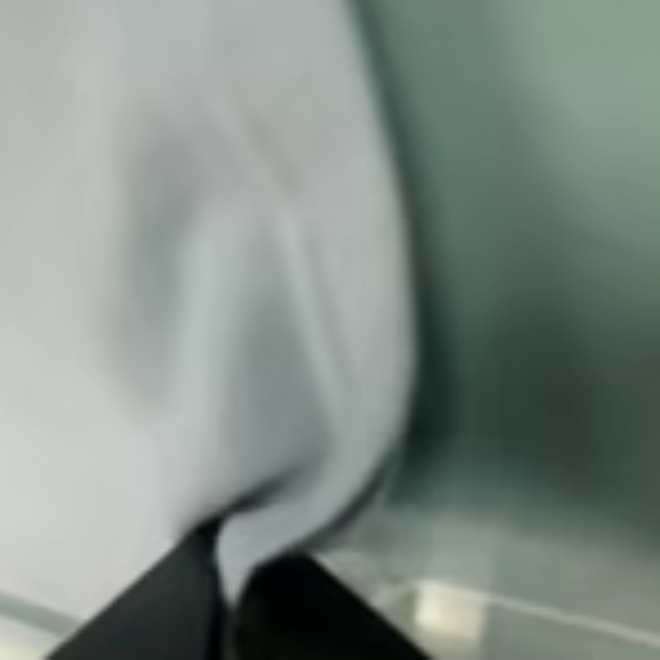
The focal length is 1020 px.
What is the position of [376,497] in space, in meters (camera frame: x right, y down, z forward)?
(0.007, 0.026, 0.159)

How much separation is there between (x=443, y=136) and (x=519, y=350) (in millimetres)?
29

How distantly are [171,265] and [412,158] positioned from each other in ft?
0.152

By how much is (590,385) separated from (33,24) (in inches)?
3.40

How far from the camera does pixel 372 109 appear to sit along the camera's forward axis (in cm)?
11.8

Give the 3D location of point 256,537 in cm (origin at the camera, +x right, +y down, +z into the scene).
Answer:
(-1.3, 3.6, 17.6)

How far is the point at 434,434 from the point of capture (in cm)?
14.4

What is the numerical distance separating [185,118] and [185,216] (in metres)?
0.016

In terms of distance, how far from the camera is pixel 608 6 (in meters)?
0.096

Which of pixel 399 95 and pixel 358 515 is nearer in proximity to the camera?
pixel 399 95

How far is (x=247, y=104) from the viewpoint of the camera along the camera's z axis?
0.128m

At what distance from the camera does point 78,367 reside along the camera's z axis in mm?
177

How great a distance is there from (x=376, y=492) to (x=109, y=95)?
7.1 centimetres

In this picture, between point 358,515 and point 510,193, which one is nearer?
point 510,193

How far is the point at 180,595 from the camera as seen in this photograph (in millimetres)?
153

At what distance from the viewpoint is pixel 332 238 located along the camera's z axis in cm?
13.3

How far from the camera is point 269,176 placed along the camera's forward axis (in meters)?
0.132

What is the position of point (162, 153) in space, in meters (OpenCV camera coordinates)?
(-0.023, -0.024, 0.138)

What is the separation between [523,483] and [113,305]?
6.9 centimetres

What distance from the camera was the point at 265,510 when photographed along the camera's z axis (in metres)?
0.173
